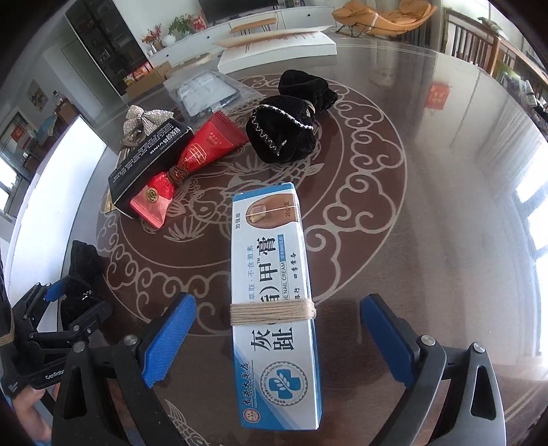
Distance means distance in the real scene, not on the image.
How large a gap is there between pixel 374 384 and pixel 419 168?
0.165 meters

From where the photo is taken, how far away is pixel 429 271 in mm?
112

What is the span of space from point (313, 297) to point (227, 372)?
0.075 meters

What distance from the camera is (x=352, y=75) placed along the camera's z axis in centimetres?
21.3

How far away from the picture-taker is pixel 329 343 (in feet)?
0.364

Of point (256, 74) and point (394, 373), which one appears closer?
point (394, 373)

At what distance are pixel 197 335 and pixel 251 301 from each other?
59mm

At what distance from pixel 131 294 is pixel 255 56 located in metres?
0.378

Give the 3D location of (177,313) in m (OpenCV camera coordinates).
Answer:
(-0.050, 0.039, 0.092)

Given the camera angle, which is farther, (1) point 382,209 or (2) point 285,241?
(1) point 382,209

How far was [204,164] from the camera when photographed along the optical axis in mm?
176

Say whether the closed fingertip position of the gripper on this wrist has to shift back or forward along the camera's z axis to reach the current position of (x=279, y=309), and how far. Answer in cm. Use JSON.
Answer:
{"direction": "back", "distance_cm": 3.0}

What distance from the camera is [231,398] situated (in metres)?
0.106

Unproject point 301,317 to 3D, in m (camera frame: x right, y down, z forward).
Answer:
(0.012, 0.039, 0.095)

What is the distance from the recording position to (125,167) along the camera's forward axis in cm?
17.1

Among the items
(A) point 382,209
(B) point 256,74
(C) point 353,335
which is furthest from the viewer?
(B) point 256,74

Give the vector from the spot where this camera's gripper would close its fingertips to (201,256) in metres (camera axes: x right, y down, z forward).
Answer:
(-0.058, -0.021, 0.021)

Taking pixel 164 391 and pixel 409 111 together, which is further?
pixel 409 111

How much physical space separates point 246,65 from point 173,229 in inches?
11.90

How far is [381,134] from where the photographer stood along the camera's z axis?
0.532 ft

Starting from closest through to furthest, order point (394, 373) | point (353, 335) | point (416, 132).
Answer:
point (394, 373) → point (353, 335) → point (416, 132)

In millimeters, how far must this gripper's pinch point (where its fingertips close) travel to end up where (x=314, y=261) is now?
30

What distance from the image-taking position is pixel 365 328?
110 mm

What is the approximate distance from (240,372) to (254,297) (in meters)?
0.042

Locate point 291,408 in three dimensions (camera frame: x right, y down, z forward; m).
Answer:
(0.007, 0.083, 0.076)

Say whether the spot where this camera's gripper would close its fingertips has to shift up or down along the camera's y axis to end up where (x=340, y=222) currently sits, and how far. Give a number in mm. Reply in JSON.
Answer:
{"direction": "up", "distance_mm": 46}

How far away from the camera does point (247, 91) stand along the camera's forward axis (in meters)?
0.217
